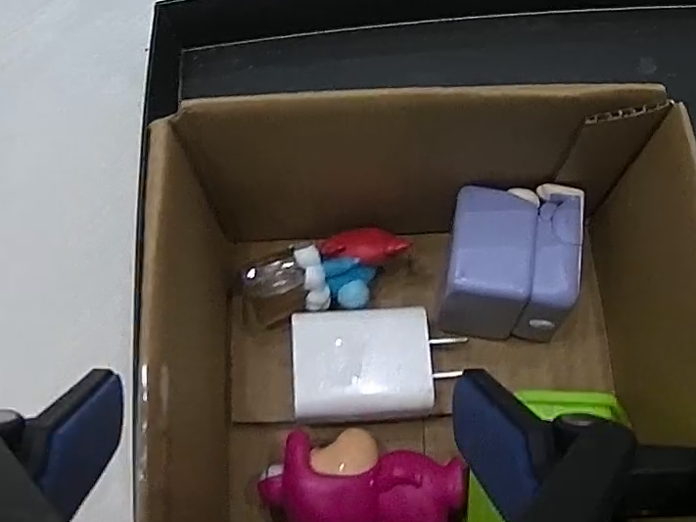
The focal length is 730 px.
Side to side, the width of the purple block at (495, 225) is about 0.027 meters.
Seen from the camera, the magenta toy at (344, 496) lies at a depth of 0.214 meters.
